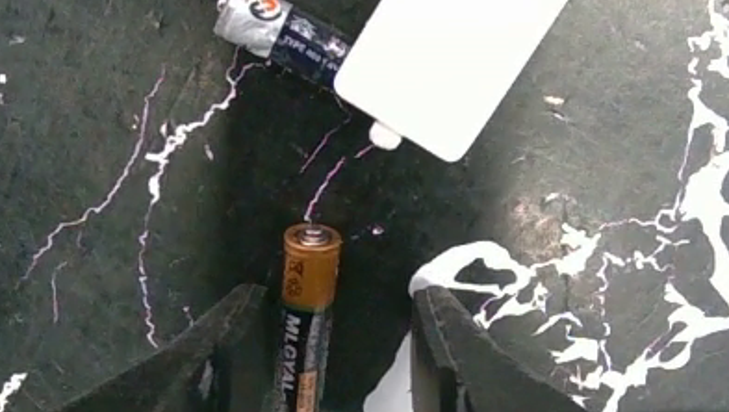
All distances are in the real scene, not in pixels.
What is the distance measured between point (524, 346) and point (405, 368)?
24 mm

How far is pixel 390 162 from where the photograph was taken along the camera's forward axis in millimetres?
142

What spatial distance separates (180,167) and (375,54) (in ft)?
0.143

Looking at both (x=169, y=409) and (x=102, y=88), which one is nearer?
(x=169, y=409)

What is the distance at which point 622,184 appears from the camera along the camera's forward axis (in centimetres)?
14.1

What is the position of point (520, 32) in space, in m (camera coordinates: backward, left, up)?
(-0.123, -0.024, 0.027)

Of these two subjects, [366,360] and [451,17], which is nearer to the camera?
[451,17]

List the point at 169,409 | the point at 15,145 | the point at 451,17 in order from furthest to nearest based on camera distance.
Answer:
1. the point at 15,145
2. the point at 451,17
3. the point at 169,409

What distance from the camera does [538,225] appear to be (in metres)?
0.145

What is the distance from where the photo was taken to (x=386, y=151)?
0.141 metres

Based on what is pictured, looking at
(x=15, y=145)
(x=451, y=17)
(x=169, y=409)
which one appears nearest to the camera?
(x=169, y=409)

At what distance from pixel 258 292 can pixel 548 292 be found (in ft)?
0.176

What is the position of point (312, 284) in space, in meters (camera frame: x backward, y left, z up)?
(-0.143, 0.009, -0.014)

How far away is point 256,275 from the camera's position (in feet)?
0.499

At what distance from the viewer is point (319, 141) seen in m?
0.141

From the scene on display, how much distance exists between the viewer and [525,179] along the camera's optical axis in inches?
5.58

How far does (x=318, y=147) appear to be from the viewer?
0.141 meters

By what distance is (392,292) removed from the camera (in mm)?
152

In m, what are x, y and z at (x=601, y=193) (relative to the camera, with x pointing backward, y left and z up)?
(-0.142, -0.042, 0.002)

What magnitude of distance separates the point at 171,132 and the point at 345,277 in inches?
1.62

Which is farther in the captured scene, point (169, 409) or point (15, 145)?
point (15, 145)
